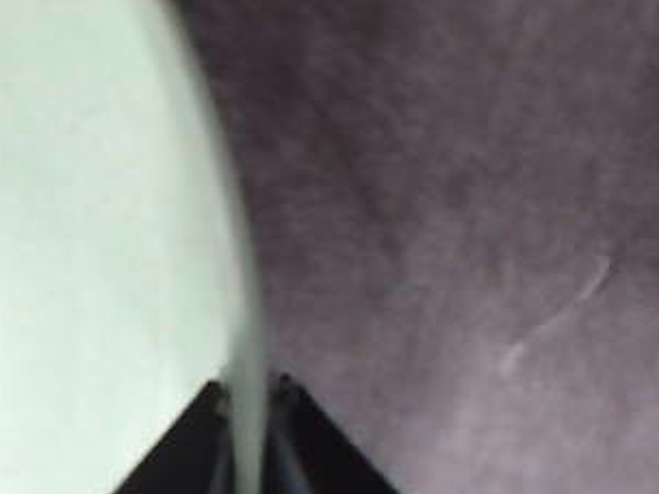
Question: What depth would a depth sensor at the camera report for pixel <141, 375> (centimetres)? Return JSON.
Answer: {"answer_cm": 15.7}

Question: How far into the scene is pixel <618, 408>, counting from the camera (centimetres)? Return JSON.
Answer: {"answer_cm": 15.1}

Question: Judging from the image, how far is pixel <527, 466> from pixel <618, 408> (centimetres)? Return JSON.
Answer: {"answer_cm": 1.7}

Question: What's the depth to pixel <527, 466> (centimetres)? Return JSON.
Answer: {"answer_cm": 15.7}

Question: Estimate the camera's range to pixel <657, 235>. Report lengths in centimetres. Return JSON.
Answer: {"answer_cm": 14.4}

Question: How far are pixel <356, 432> and pixel <657, 235> from each other (centimetres)? Return JSON.
Answer: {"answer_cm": 5.7}

Question: What's the distance from my viewpoint to pixel <356, 432> (centimetres)? Return JSON.
Answer: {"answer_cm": 16.3}

